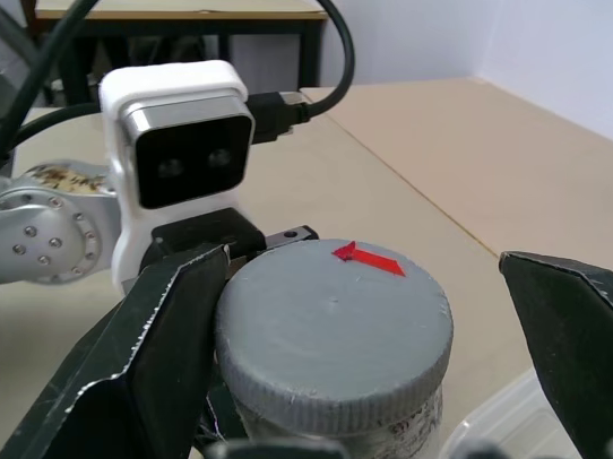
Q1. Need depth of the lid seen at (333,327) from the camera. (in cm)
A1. 7.9

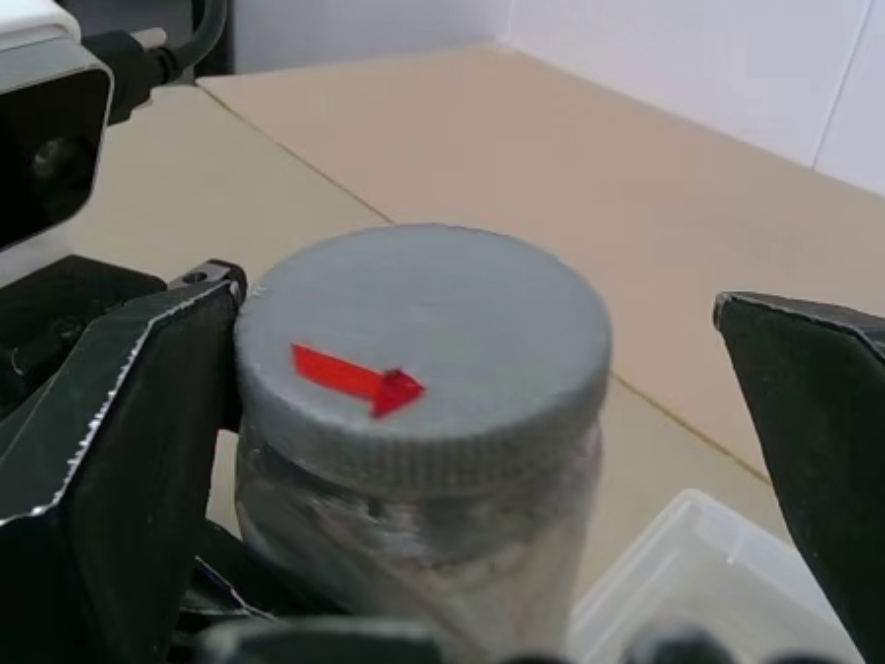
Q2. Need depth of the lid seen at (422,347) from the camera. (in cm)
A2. 9.6

